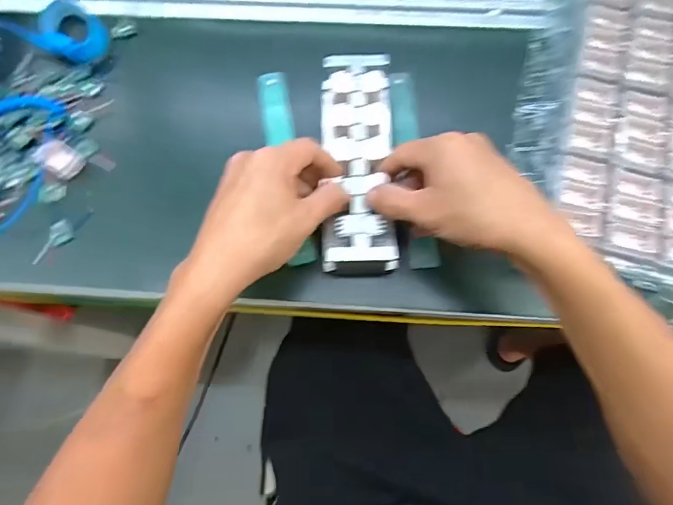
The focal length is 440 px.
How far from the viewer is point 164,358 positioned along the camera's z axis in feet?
0.86

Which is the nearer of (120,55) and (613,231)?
(613,231)

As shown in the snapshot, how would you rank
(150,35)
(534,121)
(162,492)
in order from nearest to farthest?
(162,492) → (534,121) → (150,35)

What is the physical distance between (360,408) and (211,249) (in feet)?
1.11

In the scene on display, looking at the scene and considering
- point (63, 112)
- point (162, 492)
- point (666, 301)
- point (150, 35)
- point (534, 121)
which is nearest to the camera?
point (162, 492)

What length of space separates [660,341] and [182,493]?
1064 mm

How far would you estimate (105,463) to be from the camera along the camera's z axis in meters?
0.25

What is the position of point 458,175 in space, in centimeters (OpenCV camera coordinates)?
(7.9, -5.0, 28.3)

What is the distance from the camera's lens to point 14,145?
16.14 inches

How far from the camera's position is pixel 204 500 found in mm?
1006

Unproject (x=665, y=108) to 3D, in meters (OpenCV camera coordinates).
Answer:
(0.280, -0.123, 0.371)

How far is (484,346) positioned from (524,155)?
0.79 metres

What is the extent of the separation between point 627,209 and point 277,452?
0.43m

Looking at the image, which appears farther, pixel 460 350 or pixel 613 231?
pixel 460 350

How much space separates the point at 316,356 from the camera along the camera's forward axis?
553mm

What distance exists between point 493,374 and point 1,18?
3.598 feet

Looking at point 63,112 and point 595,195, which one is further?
point 63,112

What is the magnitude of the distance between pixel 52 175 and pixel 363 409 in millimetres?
412

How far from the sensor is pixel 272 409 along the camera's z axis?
536 mm

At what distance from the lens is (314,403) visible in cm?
53.1

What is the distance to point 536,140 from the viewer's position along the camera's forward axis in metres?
0.39

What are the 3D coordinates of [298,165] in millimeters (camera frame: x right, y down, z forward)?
(-27, -61, 306)

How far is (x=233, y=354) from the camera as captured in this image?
1065mm
